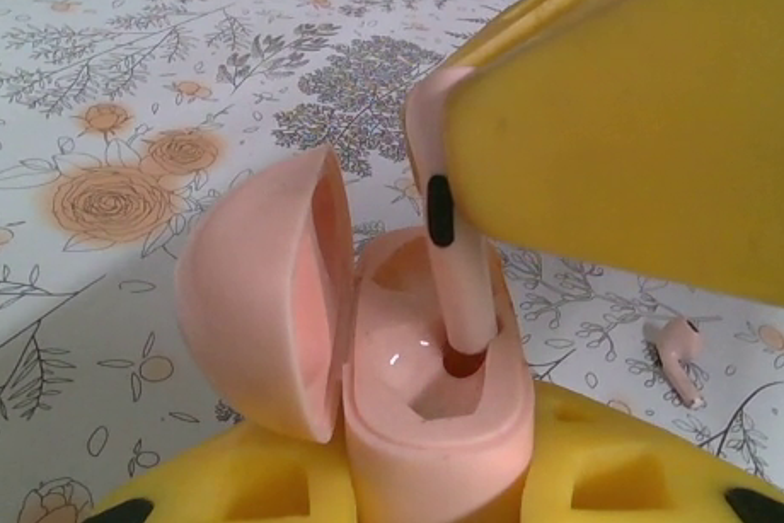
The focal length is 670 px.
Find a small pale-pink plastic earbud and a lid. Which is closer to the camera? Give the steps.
Small pale-pink plastic earbud: pixel (679, 344), depth ≈ 24.2 cm
Lid: pixel (266, 268), depth ≈ 6.2 cm
Comparison: 6.2 < 24.2
Answer: lid
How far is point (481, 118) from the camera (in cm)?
6.2
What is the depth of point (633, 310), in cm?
26.6
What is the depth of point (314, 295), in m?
0.07
